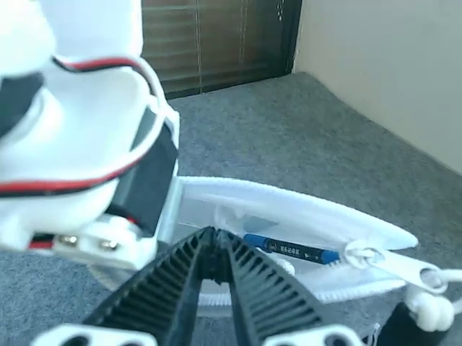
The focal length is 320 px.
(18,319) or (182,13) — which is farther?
(182,13)

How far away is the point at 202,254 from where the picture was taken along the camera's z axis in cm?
11.6

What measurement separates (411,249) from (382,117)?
23.5 cm

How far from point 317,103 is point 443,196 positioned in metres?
0.222

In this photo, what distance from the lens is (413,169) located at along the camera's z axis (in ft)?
1.308

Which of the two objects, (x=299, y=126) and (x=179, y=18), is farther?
(x=179, y=18)

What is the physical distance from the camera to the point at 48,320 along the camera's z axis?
0.254 meters

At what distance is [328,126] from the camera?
1.514 feet

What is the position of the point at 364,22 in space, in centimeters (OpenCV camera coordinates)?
(17.4, -21.1, 45.8)

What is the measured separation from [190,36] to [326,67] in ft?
0.787

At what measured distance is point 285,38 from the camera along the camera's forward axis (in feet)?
1.995

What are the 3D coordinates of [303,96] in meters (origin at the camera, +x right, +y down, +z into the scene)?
(0.102, -0.123, 0.521)

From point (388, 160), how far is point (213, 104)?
0.850 ft

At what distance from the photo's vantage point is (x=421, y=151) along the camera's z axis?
42.6cm

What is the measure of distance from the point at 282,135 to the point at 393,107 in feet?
0.539

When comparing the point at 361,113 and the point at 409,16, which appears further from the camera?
the point at 361,113

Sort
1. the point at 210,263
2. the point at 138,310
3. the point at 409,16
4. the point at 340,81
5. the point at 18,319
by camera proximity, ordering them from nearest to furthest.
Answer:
the point at 138,310, the point at 210,263, the point at 18,319, the point at 409,16, the point at 340,81

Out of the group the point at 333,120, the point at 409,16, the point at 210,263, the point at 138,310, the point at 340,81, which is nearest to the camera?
the point at 138,310

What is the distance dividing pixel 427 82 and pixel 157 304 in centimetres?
43.7

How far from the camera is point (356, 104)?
51.7 cm

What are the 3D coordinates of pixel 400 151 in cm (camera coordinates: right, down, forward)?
(20.8, -2.8, 42.3)

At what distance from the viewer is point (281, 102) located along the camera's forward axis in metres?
0.506

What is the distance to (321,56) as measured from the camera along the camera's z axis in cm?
54.9
